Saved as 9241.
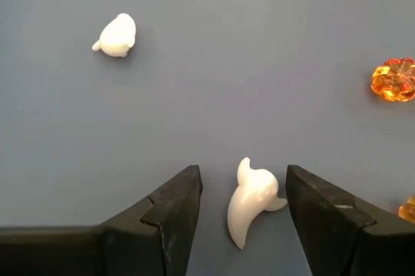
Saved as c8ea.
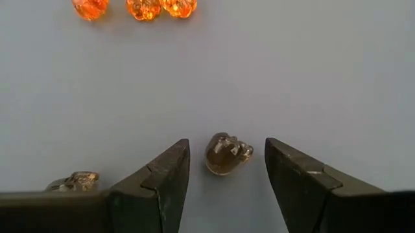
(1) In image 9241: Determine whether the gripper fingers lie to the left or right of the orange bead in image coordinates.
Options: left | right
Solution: left
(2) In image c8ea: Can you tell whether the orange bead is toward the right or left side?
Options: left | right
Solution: left
